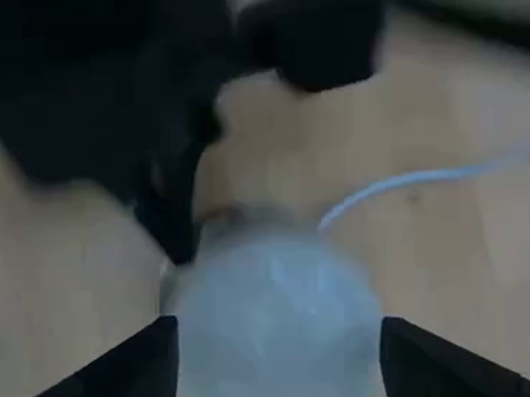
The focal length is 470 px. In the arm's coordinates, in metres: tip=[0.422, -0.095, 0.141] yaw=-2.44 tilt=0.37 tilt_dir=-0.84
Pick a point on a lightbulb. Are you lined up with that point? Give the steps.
Lightbulb: at (275, 337)
Going straight down, the gripper lands at: (274, 322)
Offset right in the image ≈ 0.000 m
Offset up in the image ≈ -0.004 m
Image right, in the arm's axes = (cos(yaw), sin(yaw)) = (cos(-2.44), sin(-2.44)) = (-0.764, -0.645)
Image up, in the arm's axes = (-sin(yaw), cos(yaw)) = (0.645, -0.764)
Move = offset right * image right + offset up * image up = 0.000 * (-0.764, -0.645) + (-0.004) * (0.645, -0.764) = (-0.003, 0.003) m
New position = tip + move = (0.422, -0.095) + (-0.003, 0.003) = (0.419, -0.092) m
Distance to move = sqrt((-0.003)^2 + 0.003^2) = 0.004 m
Lined up (within 0.02 m)? 0.004 < 0.02, so yes
